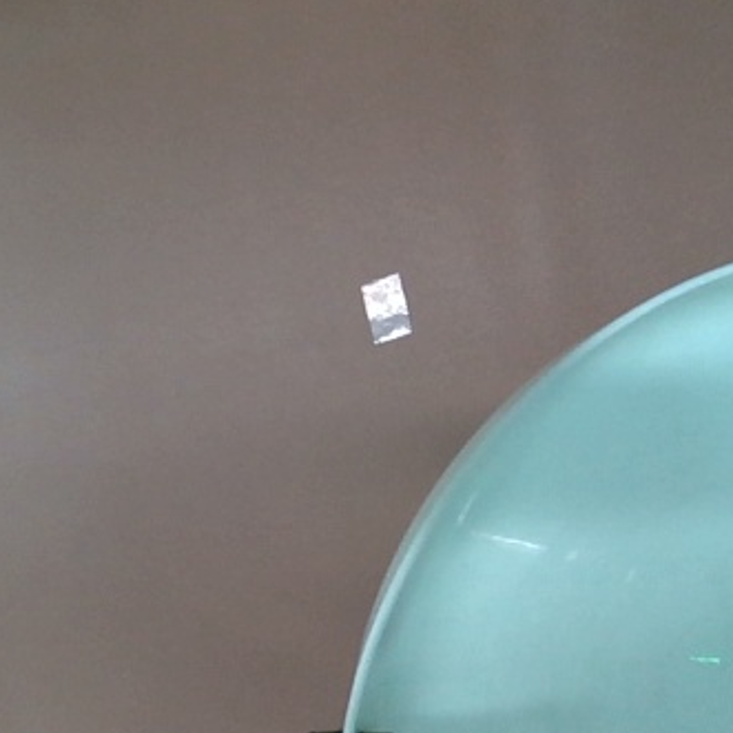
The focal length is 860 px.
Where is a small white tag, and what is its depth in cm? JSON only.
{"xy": [388, 308], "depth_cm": 41.7}
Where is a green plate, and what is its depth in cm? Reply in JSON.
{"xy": [731, 605], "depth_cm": 17.5}
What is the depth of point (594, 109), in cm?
34.2
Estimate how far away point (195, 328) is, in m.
0.500
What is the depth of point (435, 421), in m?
0.412
